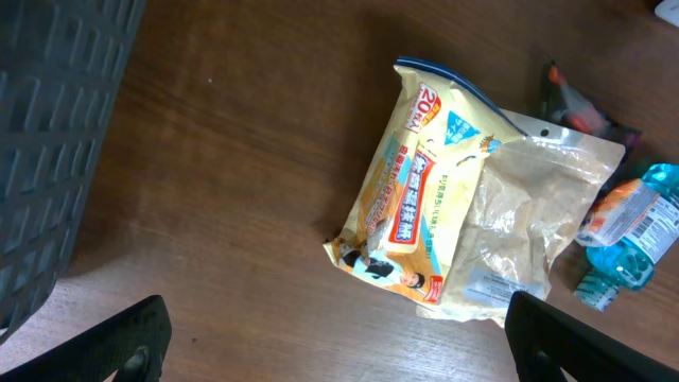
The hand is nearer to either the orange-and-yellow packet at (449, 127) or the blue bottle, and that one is the orange-and-yellow packet.
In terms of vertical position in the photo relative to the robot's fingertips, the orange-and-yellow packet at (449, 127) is further up.
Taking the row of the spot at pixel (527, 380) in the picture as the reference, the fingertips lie above it.
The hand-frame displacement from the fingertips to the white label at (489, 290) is 15 centimetres to the right, 17 centimetres down and 20 centimetres forward.
